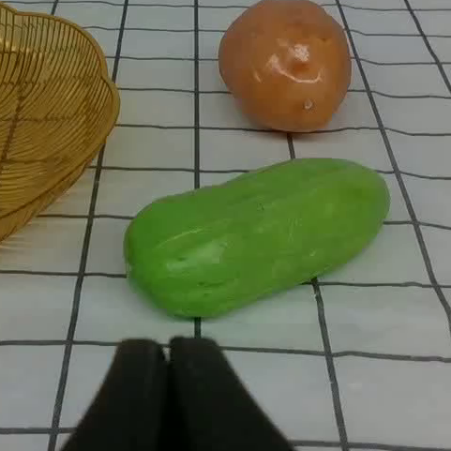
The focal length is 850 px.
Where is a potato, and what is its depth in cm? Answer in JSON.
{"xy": [285, 64], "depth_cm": 40.9}
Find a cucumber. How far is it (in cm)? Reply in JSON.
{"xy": [258, 234], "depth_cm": 32.2}
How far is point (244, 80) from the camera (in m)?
0.42
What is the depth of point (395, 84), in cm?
48.8
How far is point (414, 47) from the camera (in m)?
0.53
